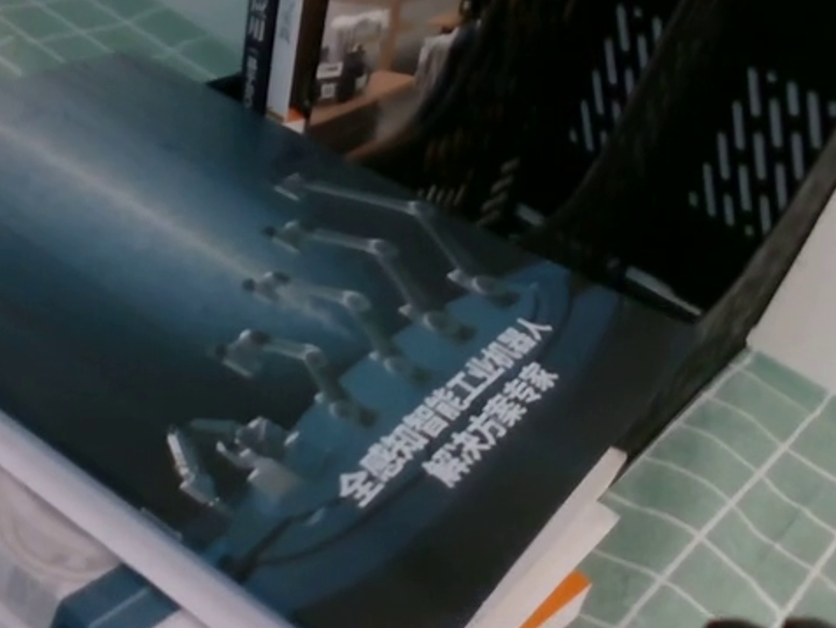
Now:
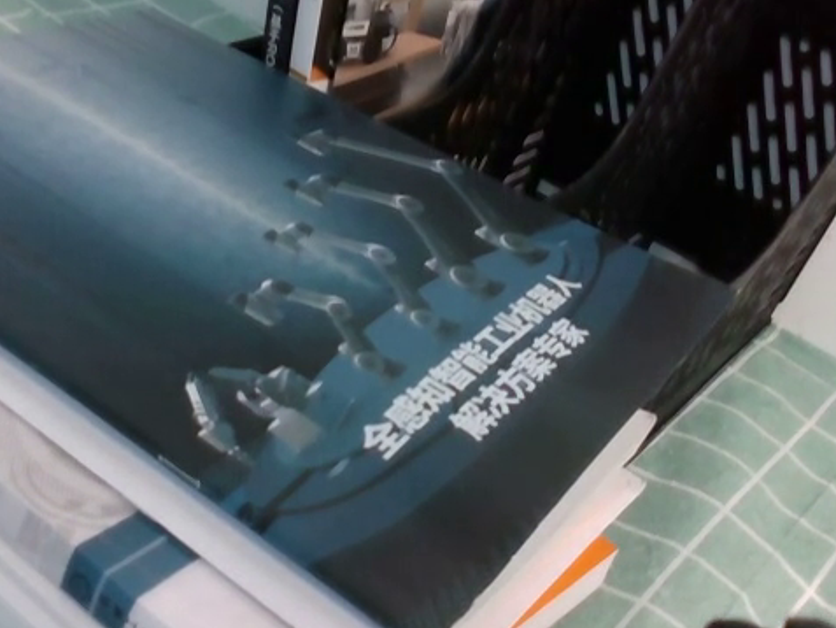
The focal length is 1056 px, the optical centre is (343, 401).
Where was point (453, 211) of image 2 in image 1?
[426, 254]
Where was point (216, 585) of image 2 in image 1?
out of view
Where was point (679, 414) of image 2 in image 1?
[654, 441]
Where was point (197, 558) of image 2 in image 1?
[179, 609]
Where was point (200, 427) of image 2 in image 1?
[182, 479]
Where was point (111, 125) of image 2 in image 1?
[93, 175]
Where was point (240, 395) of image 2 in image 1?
[220, 446]
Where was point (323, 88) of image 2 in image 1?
[299, 128]
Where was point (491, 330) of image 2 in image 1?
[463, 376]
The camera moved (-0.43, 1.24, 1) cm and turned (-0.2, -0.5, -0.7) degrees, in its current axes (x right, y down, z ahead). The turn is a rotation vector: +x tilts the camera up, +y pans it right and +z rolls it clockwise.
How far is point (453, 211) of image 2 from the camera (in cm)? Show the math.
In image 1: (426, 254)
Lens distortion: small
With the camera's turn undone = (426, 254) rotated by (0.2, 0.5, 0.7) degrees = (437, 251)
Shift in y = 251 - 211 = 40 px
Pixels from centre = 251 - 401 = -150 px
Depth = (focal length * move down - pixels from centre * move ahead) / shift = (1056 * 1.24 - (-150) * 1) / 40 = (1309.44 - (-150)) / 40 = 1459.44 / 40 = 36.5 cm
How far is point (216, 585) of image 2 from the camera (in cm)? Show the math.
In image 1: out of view, so can't triangulate
Estimated depth ~ 24.4 cm
